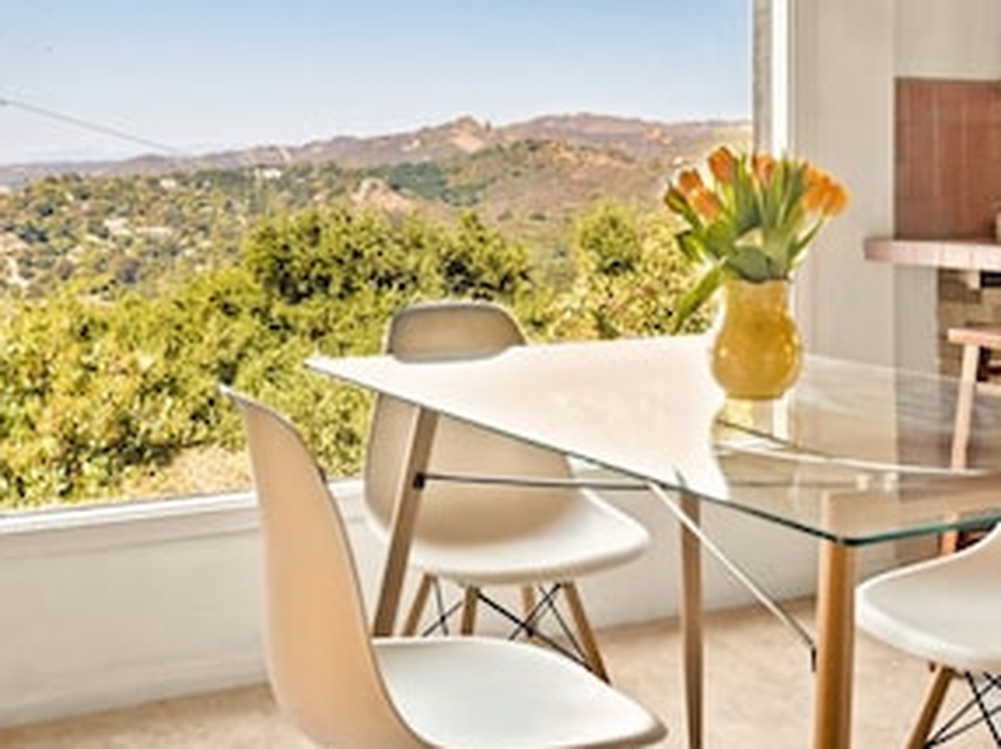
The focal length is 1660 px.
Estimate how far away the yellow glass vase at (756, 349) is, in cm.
276.6
